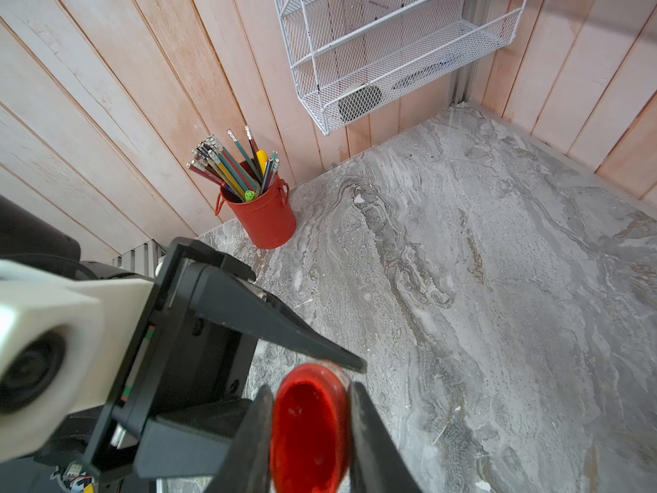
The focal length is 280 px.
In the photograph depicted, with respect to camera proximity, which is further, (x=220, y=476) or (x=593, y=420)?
(x=593, y=420)

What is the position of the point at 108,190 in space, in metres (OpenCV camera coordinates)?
(-0.398, -0.095, 0.473)

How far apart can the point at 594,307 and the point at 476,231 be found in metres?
0.153

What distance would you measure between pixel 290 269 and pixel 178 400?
0.340 m

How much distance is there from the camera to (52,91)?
0.356 m

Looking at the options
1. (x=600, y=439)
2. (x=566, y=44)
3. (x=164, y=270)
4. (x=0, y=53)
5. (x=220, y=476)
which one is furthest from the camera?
(x=566, y=44)

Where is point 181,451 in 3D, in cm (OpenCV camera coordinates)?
(-5.9, 7.6, 10.7)

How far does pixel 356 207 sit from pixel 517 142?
304mm

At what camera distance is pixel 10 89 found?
0.338 m

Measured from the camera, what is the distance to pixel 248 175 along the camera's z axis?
1.382 feet

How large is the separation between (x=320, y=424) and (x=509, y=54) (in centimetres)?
64.9

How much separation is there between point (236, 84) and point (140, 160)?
0.684 feet

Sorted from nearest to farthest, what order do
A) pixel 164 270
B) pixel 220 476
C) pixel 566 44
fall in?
pixel 220 476, pixel 164 270, pixel 566 44

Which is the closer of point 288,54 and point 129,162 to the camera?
point 288,54

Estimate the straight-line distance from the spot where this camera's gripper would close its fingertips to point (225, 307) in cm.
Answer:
5.7

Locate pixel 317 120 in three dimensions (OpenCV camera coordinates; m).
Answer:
(-0.020, -0.188, 0.437)

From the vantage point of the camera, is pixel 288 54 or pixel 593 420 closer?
pixel 593 420

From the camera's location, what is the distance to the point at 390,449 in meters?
0.067

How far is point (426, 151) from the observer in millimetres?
544

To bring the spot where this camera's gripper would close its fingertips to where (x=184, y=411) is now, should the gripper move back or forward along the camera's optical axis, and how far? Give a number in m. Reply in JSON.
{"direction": "forward", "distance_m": 0.025}

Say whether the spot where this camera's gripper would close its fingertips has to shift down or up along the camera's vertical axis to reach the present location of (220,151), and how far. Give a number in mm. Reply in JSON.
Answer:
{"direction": "up", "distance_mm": 173}

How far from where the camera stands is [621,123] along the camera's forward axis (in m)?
0.410

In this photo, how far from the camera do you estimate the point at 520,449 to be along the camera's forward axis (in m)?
0.293

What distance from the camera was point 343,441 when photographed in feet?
0.273

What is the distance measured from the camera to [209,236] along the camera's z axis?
540 millimetres

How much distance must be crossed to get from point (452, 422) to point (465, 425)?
0.042ft

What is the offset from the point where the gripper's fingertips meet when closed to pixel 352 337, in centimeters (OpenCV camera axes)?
(3.7, 6.7, 28.8)
